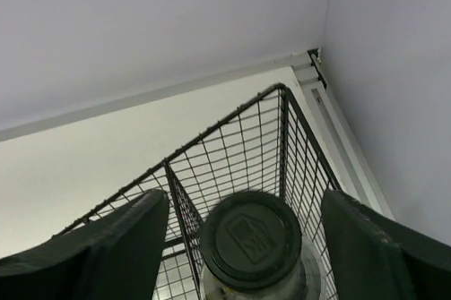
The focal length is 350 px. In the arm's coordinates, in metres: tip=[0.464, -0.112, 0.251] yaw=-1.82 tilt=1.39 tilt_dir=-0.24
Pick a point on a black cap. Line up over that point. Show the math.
Black cap: pixel (251, 238)
Where the gripper would land: (263, 290)
Offset right in the image ≈ 0.006 m (measured in the arm's xy plane; from this camera angle, the point appears left of the landing spot)
Offset up in the image ≈ -0.027 m (measured in the arm's xy plane; from this camera angle, the point appears above the landing spot)
Image right, in the arm's axes = (cos(yaw), sin(yaw)) = (cos(-1.82), sin(-1.82)) = (-0.247, -0.969)
Image up, in the arm's axes = (-sin(yaw), cos(yaw)) = (0.969, -0.247)
Move = offset right · image right + offset up · image up = 0.006 · (-0.247, -0.969) + (-0.027) · (0.969, -0.247) = (-0.028, 0.001) m
Target = tip + move = (0.464, -0.112) + (-0.028, 0.001) = (0.436, -0.111) m
Length of the move = √((-0.028)² + 0.001²) = 0.028 m
Lined up already (within 0.02 m)? 0.028 ≥ 0.02, so no
